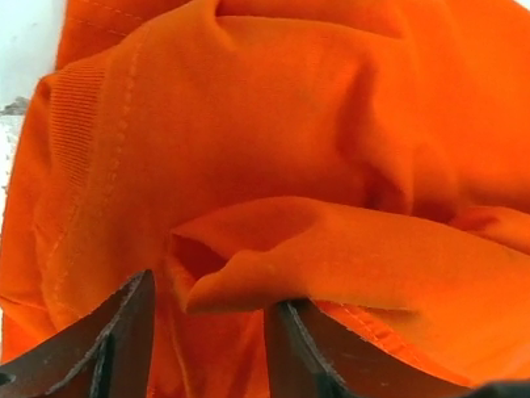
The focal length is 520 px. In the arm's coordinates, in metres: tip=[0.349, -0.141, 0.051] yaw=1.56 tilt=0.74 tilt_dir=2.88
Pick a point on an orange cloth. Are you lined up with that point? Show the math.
Orange cloth: at (349, 129)
Where the gripper would land if it went straight down: (206, 284)
Error right in the image ≈ 0.043 m
Error up in the image ≈ 0.043 m
Image right, in the arm's axes = (cos(yaw), sin(yaw)) = (cos(1.56), sin(1.56)) = (0.011, 1.000)
Image up, in the arm's axes = (-sin(yaw), cos(yaw)) = (-1.000, 0.011)
Move = error right * image right + error up * image up = 0.043 * (0.011, 1.000) + 0.043 * (-1.000, 0.011) = (-0.043, 0.043) m
Goal = tip + move = (0.349, -0.141) + (-0.043, 0.043) = (0.306, -0.098) m
Length of the move = sqrt((-0.043)^2 + 0.043^2) = 0.061 m
Lined up (within 0.02 m)? 0.061 >= 0.02, so no
